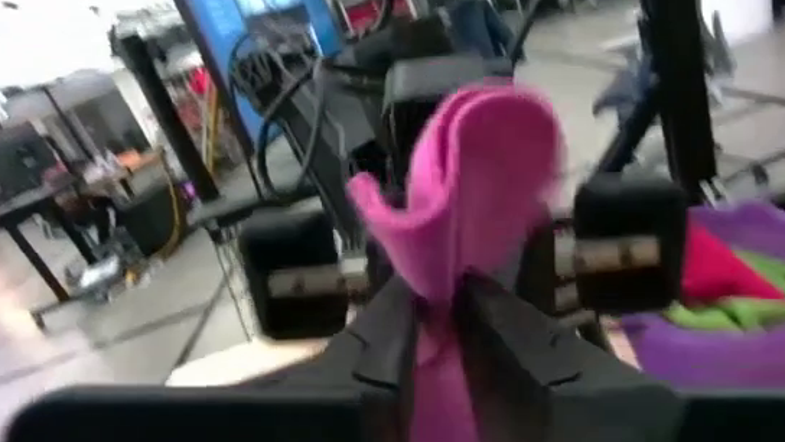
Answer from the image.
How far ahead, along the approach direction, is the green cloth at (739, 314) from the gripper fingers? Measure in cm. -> About 16.4cm, forward only.
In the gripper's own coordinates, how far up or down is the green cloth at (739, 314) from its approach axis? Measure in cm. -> The TCP, moving up or down in the gripper frame to center on the green cloth at (739, 314), needs to go 11.4cm down.
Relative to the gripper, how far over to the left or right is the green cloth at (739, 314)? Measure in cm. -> About 21.4cm right.
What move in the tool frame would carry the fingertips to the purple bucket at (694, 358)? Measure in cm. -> It's 17.8cm right, 13.5cm down and 14.5cm forward in the gripper's frame.
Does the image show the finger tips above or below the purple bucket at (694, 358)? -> In the image, the finger tips are above the purple bucket at (694, 358).
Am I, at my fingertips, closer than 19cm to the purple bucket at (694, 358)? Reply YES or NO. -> NO
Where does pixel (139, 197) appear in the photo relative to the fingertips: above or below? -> Pixel (139, 197) appears above the fingertips in the photo.
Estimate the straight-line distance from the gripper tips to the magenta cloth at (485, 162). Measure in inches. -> Around 1.3in to the magenta cloth at (485, 162).
